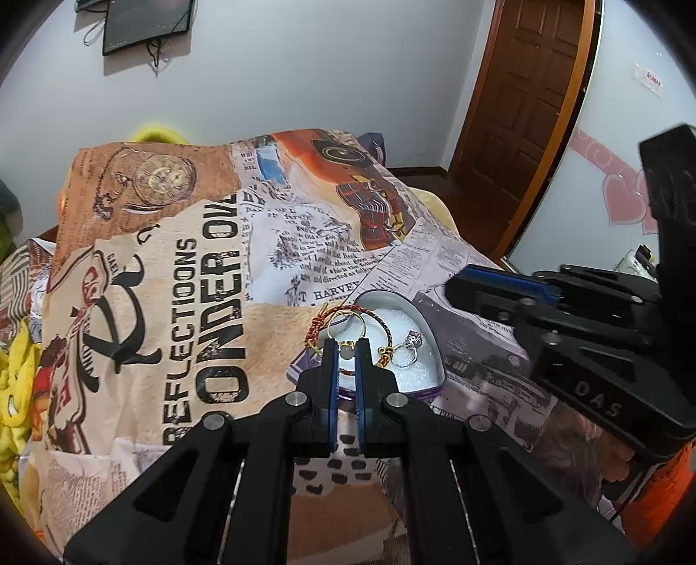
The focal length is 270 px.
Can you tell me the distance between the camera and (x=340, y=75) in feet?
3.642

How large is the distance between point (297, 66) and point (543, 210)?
1333 mm

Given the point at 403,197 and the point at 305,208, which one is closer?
the point at 305,208

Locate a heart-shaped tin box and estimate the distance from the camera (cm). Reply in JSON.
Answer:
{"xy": [424, 328], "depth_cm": 20.0}

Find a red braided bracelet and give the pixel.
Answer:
(322,324)

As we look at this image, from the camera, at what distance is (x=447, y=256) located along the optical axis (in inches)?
12.63

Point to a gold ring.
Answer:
[346, 320]

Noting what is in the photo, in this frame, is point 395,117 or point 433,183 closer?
point 395,117

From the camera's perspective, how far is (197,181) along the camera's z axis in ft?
1.345

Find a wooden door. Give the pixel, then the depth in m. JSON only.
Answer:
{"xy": [522, 87], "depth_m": 1.135}

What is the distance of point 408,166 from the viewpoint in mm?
1882

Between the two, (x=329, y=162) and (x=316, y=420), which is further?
(x=329, y=162)

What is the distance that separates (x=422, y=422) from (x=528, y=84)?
2035mm

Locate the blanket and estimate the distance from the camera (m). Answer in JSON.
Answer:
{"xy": [174, 261], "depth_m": 0.225}

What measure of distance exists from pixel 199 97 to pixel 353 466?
1354 millimetres

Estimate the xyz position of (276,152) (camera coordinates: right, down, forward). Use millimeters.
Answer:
(-178, -312, 585)

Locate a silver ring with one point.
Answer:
(409, 348)

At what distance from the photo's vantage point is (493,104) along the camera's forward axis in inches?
54.80

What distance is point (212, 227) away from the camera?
0.866 feet

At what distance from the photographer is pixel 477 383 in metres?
0.196

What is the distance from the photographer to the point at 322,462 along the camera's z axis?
0.145 metres

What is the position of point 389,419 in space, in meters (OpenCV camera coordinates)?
(0.013, 0.043, 0.073)

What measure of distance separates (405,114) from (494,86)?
0.741 metres
